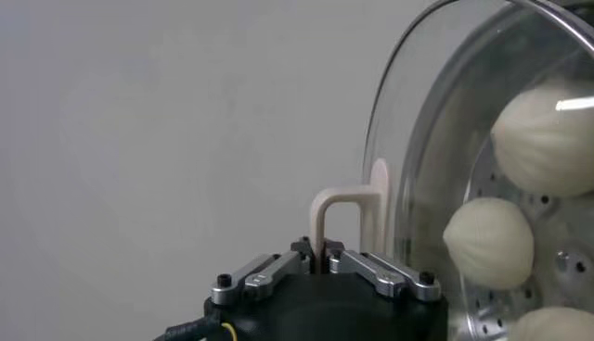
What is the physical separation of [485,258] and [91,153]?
0.587 metres

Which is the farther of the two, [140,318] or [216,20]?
[140,318]

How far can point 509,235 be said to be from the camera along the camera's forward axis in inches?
9.17

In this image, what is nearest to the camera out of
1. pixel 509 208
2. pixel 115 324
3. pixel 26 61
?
pixel 509 208

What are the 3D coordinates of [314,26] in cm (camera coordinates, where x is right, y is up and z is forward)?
(2.8, 24.8, 50.6)

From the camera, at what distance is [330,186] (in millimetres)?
533

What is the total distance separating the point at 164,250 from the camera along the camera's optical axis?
54.2cm

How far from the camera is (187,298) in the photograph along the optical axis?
552mm

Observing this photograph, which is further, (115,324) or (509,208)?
(115,324)

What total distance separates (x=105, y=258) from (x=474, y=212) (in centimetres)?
58.1

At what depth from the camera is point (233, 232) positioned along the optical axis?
0.541 m

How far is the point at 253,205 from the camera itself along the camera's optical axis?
21.12 inches

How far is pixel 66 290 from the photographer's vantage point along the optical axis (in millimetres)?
547

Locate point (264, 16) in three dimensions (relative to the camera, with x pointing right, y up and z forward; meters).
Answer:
(-0.053, 0.264, 0.505)

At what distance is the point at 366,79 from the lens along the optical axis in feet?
1.688

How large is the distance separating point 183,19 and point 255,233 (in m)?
0.379

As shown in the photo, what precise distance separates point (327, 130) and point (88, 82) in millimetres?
408

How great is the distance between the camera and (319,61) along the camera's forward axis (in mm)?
512

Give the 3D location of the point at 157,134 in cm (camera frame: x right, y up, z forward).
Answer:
(-23.9, 7.0, 52.1)

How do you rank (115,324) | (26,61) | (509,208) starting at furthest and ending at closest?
(115,324) > (26,61) > (509,208)

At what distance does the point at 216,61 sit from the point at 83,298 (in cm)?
48.6

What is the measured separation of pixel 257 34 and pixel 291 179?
0.248 meters
